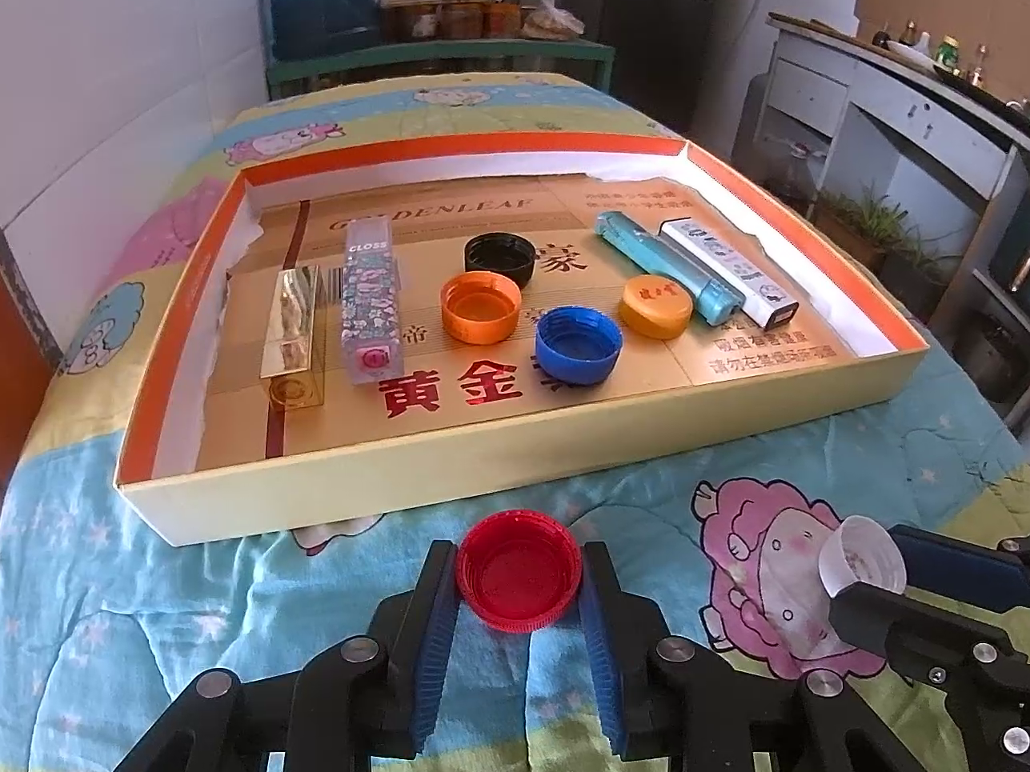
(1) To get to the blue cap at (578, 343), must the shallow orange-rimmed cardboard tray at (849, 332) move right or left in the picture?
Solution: left
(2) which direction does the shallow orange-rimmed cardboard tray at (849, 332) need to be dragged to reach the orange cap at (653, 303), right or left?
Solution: left
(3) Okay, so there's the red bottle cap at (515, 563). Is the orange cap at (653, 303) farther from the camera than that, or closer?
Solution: farther
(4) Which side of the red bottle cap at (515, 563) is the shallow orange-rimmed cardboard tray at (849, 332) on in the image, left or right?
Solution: right
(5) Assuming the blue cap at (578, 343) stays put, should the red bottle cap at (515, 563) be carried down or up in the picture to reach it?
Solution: up
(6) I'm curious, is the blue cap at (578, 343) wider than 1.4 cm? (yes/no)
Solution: yes
